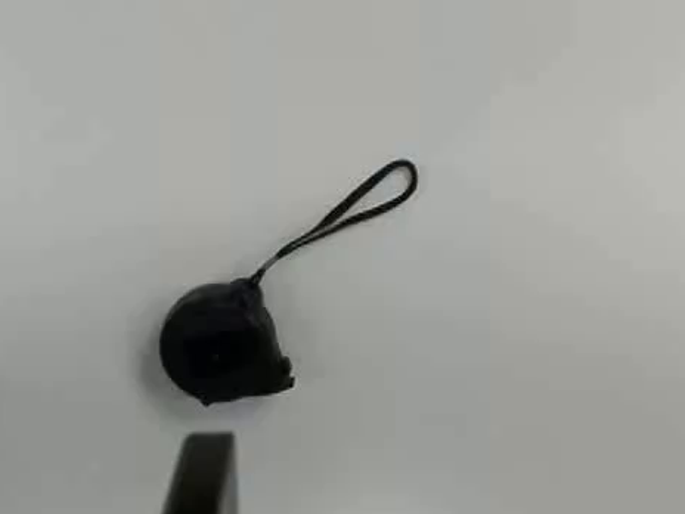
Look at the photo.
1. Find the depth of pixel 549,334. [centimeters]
The camera is 60.4 centimeters from pixel 549,334.
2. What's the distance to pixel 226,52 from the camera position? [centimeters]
It's about 54.3 centimeters away.
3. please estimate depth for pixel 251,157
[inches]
22.1 inches or so.
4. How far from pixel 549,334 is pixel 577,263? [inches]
~1.7 inches
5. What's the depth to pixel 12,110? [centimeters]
Somewhere near 54.8 centimeters.
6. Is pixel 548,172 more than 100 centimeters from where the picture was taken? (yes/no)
no
